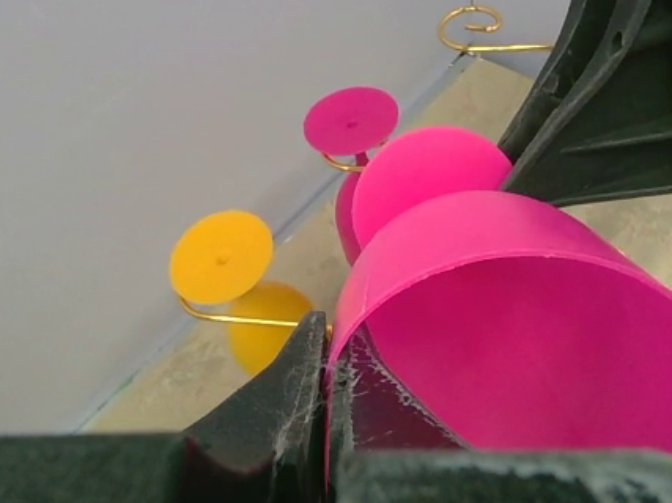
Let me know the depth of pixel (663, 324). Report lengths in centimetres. It's 13.3 cm away.
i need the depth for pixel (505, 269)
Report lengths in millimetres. Depth: 183 mm.
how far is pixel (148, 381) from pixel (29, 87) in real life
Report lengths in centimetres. About 35.5 cm, straight-line.
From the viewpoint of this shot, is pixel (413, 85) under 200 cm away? yes
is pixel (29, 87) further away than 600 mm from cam no
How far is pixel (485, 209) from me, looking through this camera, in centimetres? 14.0 cm.
